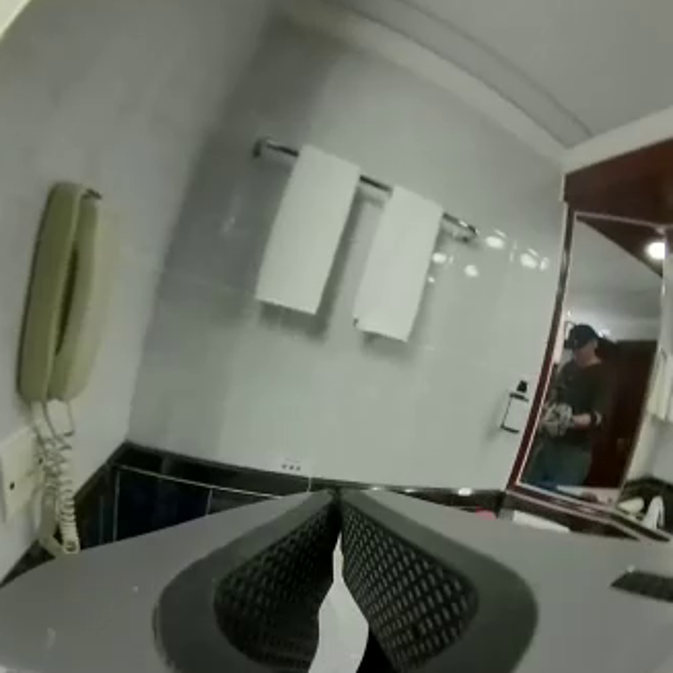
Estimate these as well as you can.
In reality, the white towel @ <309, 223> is 0.141 m wide.
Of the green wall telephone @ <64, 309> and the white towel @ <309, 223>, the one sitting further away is the white towel.
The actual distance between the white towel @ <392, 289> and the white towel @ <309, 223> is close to 0.229 m.
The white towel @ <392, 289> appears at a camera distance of 0.682 m.
